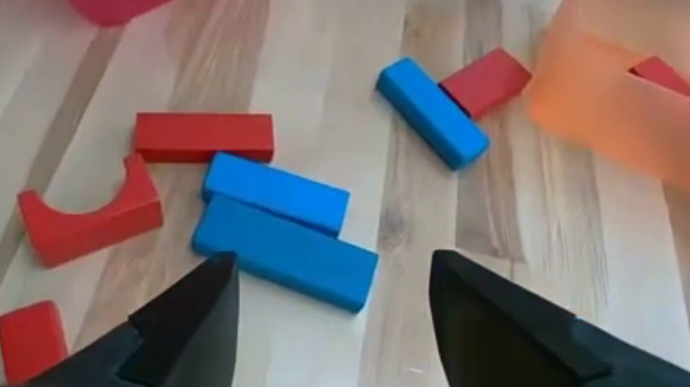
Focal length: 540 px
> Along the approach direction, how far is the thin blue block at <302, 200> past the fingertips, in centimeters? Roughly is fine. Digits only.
17
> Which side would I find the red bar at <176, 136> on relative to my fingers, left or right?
left
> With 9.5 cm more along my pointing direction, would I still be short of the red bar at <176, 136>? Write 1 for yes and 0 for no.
1
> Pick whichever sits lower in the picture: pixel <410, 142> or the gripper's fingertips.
the gripper's fingertips
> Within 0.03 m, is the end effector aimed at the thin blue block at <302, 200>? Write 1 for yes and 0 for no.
0
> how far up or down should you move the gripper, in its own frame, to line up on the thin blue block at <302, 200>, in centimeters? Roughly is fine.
down: 5
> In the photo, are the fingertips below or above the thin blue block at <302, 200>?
below
